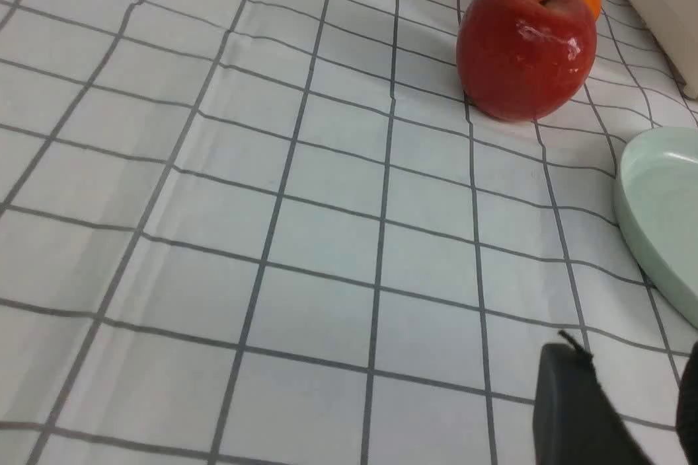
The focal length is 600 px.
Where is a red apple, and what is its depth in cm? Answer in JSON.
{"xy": [526, 36], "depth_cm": 31.3}
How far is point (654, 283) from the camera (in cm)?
29.9
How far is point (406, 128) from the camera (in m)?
0.325
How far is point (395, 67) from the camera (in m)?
0.362
